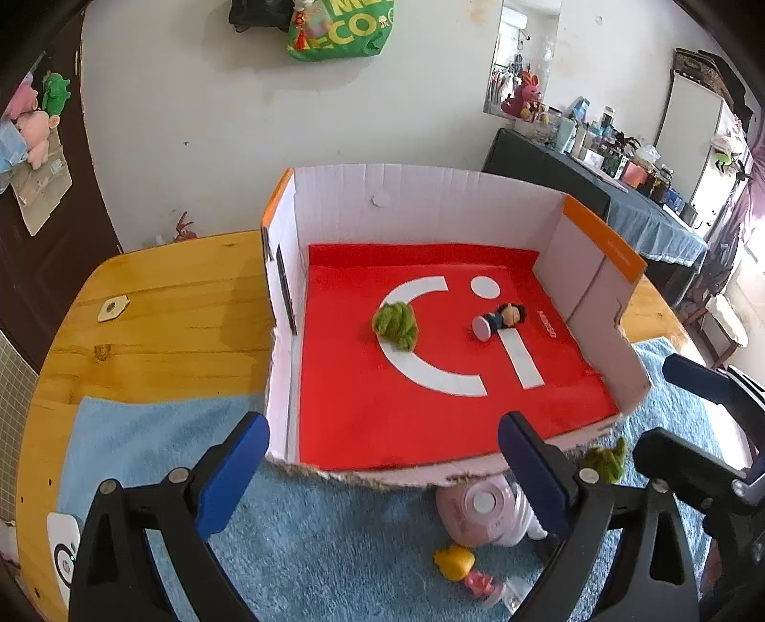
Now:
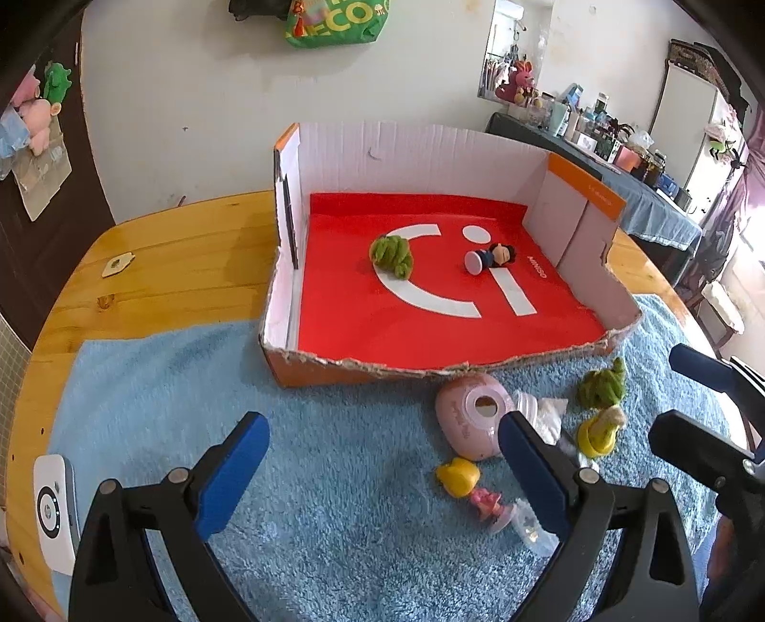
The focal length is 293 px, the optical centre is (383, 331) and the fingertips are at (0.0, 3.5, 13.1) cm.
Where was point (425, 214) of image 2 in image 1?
[432, 264]
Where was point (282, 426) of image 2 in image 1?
[287, 512]
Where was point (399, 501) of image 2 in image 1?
[398, 581]
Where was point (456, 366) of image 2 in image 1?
[457, 472]
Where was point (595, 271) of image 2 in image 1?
[607, 333]
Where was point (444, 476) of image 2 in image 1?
[441, 562]
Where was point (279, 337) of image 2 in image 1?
[280, 432]
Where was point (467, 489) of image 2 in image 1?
[462, 574]
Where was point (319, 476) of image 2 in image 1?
[324, 559]
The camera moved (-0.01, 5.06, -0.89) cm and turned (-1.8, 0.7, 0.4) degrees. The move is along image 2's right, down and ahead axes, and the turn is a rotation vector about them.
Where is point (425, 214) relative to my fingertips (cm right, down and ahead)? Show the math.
In image 1: (432, 264)
Lens distortion: too large to triangulate
Depth ≈ 30.6 cm
Right of the camera ≈ 4.7 cm
Down from the camera ≈ -13.0 cm
Offset = (right, down, depth) - fingertips = (4.7, -13.0, 30.6) - (0.0, 3.5, 13.1) = (4.7, -16.5, 17.5) cm
Would closing now pinch that exact spot? no
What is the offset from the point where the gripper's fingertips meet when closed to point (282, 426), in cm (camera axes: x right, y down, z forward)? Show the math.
In image 1: (287, 512)
Lens distortion: too large to triangulate
Depth ≈ 15.8 cm
Right of the camera ≈ -5.9 cm
Down from the camera ≈ 5.5 cm
Offset = (right, down, depth) - fingertips = (-5.9, 5.5, 15.8) - (0.0, 3.5, 13.1) = (-5.9, 2.0, 2.7) cm
Would closing now pinch that exact spot? no
